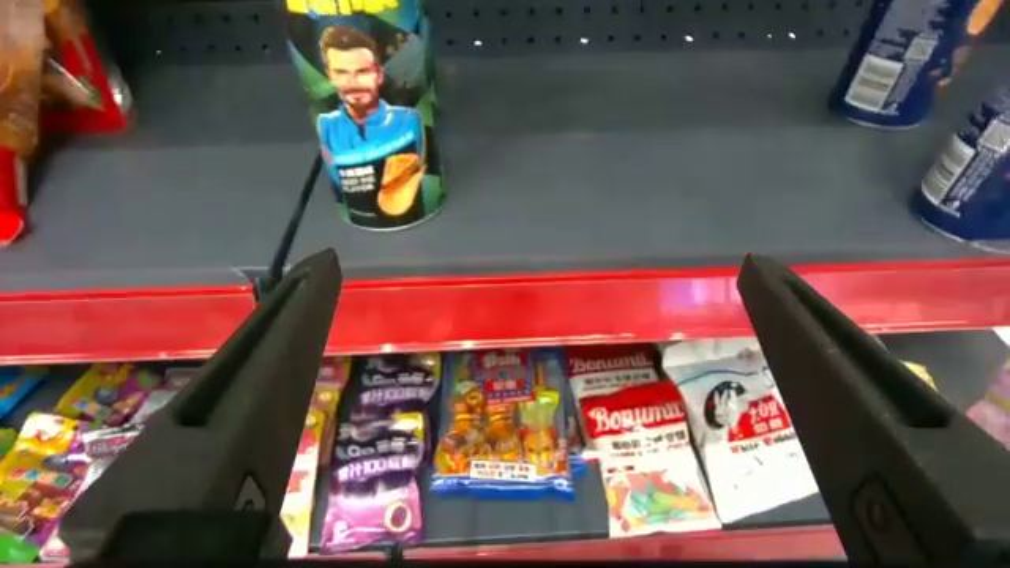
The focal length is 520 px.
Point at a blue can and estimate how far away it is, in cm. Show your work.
Location: (917, 33)
Opposite edges: (862, 28), (952, 73)
Size in pixels = √((952 - 862)² + (73 - 28)²) = 101 px
Real size ≈ 6.5 cm
Distance = focal length × real size / size in pixels = 520 × 6.5 / 101 = 33.5 cm
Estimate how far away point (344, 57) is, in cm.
22.8
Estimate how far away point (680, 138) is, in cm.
37.2
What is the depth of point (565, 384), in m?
0.677
